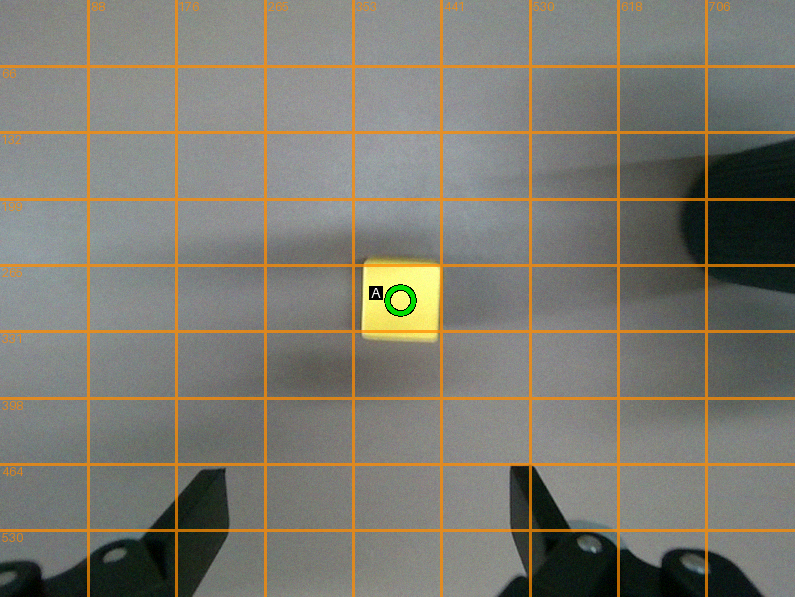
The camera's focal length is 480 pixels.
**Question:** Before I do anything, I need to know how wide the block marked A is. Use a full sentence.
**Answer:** The real width of the block marked A is roughly 0.051m.

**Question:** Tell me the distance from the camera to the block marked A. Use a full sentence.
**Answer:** The camera sees the block marked A at a depth of 0.307m.

